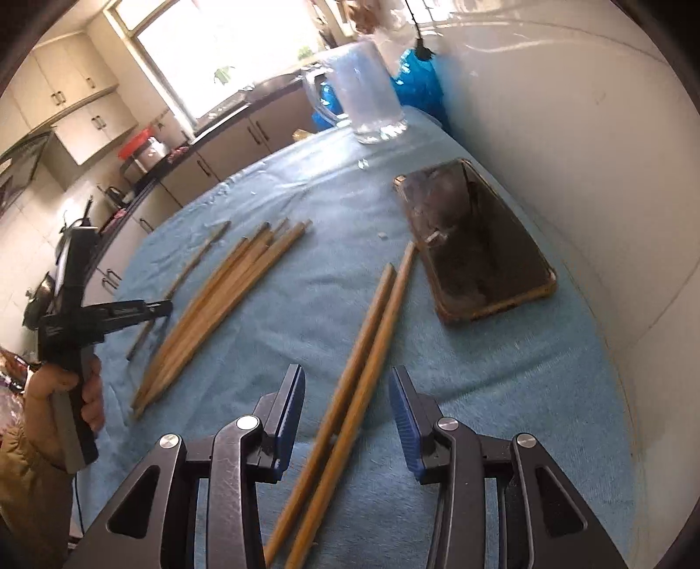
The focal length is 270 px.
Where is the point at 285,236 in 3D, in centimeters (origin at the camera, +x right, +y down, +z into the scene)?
(-5.9, -6.6, 25.9)

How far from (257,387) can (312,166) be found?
1.002 feet

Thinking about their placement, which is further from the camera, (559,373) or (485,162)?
(485,162)

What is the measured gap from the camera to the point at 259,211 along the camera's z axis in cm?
32.6

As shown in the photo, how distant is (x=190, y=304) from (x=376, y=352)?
0.220 metres

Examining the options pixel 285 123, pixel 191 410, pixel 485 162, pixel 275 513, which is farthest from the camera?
pixel 285 123

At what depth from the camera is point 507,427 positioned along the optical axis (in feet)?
0.343

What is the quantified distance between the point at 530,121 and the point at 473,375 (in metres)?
0.316

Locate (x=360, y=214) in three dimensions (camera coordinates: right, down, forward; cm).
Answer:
(1.4, -8.1, 24.1)

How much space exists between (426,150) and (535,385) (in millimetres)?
271

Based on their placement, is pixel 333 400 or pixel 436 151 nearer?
pixel 333 400

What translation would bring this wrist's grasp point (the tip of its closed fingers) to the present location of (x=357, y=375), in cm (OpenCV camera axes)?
(0.6, 0.6, 2.5)

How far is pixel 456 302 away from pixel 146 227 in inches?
62.58

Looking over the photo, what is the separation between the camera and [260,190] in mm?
370

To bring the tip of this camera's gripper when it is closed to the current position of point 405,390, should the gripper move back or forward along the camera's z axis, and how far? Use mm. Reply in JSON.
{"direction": "back", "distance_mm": 35}

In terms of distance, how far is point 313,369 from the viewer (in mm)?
169

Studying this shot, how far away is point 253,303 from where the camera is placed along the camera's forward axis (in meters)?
0.227

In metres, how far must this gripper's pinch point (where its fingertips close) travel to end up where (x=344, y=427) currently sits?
0.032

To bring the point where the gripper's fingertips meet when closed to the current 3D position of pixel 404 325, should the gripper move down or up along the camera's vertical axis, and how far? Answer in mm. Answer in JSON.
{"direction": "up", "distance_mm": 22}

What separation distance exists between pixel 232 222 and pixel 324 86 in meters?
0.544

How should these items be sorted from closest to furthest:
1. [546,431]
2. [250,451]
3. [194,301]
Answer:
1. [250,451]
2. [546,431]
3. [194,301]

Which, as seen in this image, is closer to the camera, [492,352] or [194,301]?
[492,352]

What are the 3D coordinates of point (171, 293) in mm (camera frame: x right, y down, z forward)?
(-232, -11, 306)

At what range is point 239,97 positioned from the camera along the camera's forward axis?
1409 mm

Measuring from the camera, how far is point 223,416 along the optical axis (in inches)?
6.76

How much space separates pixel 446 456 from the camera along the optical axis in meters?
0.064

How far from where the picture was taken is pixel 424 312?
16.1cm
